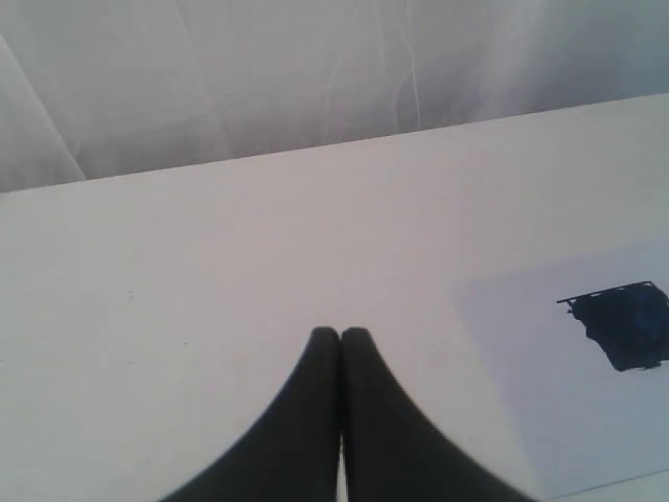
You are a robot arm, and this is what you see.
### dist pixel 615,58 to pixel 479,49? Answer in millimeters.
204

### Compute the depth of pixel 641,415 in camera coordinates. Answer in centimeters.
36.2

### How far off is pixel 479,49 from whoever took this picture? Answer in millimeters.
749

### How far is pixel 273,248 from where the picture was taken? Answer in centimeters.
59.2

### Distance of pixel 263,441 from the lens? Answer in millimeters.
73

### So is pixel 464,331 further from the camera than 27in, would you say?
no

